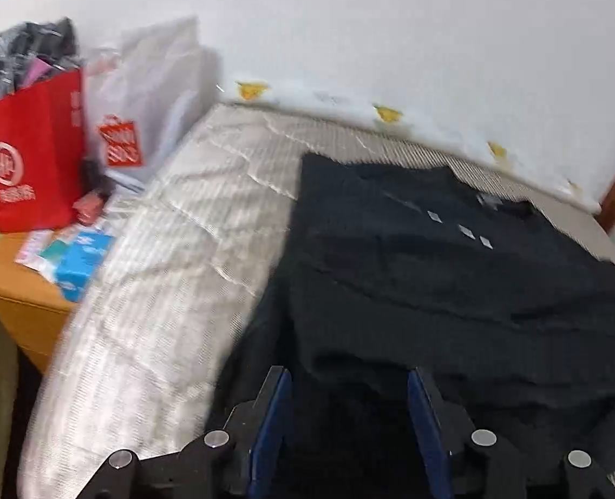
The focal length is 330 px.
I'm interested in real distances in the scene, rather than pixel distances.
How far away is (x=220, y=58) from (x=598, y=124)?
34.13 inches

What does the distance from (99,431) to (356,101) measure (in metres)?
0.637

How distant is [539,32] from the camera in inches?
17.49

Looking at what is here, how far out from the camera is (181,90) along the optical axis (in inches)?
20.70

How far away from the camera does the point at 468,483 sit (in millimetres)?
55

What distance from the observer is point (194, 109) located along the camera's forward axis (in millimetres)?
564

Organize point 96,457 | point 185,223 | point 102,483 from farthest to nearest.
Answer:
point 185,223 > point 96,457 > point 102,483

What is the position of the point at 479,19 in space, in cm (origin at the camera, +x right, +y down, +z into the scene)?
(30.2, -45.4, 46.1)

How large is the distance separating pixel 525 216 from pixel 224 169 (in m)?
0.450

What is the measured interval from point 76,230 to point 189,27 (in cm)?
41.1

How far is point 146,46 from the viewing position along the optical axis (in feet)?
1.411

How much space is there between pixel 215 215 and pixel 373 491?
281mm

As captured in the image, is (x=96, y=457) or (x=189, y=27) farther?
(x=189, y=27)

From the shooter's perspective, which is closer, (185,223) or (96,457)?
(96,457)

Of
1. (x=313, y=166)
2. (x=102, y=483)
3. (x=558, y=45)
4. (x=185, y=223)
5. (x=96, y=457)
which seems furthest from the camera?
(x=558, y=45)

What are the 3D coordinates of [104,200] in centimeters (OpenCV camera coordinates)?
(-40.1, -10.6, 56.5)

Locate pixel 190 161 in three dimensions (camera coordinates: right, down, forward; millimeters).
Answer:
(-153, -115, 404)

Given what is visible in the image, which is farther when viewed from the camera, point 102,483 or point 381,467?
point 381,467

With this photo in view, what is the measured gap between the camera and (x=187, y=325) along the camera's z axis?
0.753ft

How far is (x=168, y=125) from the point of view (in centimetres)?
54.3

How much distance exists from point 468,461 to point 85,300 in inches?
10.83

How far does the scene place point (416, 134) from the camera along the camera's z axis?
23.49 inches

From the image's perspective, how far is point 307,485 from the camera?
5.78 inches
